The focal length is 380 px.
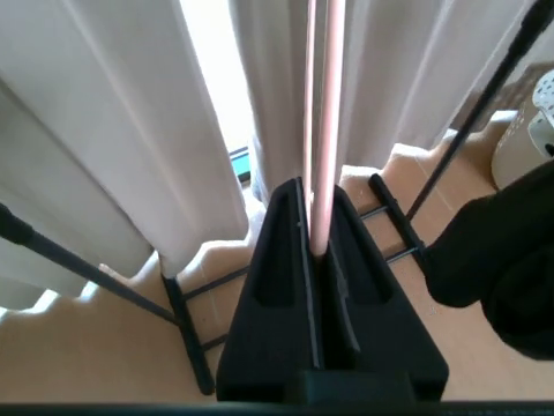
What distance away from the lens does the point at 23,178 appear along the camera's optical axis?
2.171 feet

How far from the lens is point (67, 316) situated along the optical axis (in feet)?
3.95

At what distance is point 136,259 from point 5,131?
0.61 metres

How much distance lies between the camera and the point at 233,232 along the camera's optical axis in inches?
46.23

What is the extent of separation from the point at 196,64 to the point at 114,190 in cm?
29.6

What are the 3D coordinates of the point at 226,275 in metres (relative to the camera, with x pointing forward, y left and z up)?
(1.204, 0.160, -0.214)

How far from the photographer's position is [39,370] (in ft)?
3.73

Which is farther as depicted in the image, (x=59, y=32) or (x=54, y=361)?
(x=54, y=361)

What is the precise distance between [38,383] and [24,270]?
40.6cm

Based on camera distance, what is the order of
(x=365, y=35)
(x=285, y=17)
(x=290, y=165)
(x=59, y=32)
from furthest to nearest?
(x=290, y=165)
(x=365, y=35)
(x=285, y=17)
(x=59, y=32)

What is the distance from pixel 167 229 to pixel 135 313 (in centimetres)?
38.1

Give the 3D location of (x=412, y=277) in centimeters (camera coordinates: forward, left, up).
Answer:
(117.2, -42.1, -21.7)

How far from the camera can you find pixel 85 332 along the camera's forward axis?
1178mm

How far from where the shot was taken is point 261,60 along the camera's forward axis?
2.157 ft

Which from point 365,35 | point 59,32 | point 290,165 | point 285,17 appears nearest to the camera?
point 59,32

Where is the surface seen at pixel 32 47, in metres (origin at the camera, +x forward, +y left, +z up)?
(0.467, 0.302, 0.198)

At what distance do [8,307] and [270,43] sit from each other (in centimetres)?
110.0

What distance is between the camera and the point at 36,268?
3.203 ft

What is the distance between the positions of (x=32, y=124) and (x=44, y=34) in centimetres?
15.5

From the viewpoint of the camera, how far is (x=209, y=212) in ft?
3.44

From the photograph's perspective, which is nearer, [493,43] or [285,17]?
[285,17]

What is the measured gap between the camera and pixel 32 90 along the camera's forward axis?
1.623ft

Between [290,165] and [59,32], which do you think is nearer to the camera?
[59,32]
